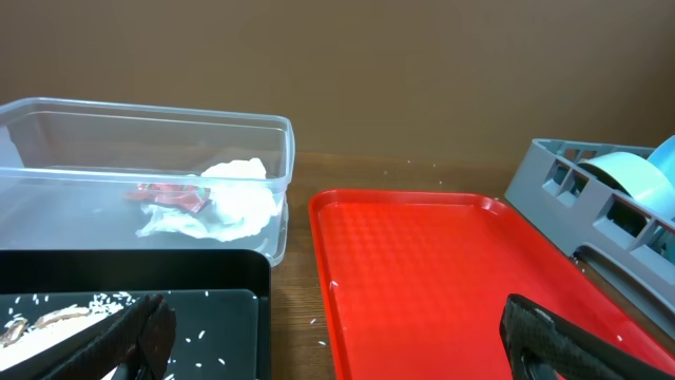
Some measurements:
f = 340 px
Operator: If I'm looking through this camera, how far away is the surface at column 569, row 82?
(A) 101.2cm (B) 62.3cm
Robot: B
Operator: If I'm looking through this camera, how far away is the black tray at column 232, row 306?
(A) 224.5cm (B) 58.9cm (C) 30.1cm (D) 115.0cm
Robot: C
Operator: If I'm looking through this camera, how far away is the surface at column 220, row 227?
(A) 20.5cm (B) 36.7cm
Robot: B
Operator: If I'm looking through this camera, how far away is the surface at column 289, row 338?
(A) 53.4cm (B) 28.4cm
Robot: B
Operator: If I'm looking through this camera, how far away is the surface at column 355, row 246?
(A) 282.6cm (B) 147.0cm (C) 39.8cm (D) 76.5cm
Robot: C
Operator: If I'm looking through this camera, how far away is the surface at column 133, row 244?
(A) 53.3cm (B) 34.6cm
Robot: B
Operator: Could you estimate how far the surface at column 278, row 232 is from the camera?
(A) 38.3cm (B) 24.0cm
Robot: A
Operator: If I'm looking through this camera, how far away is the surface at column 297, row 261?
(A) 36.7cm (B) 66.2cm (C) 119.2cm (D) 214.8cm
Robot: A
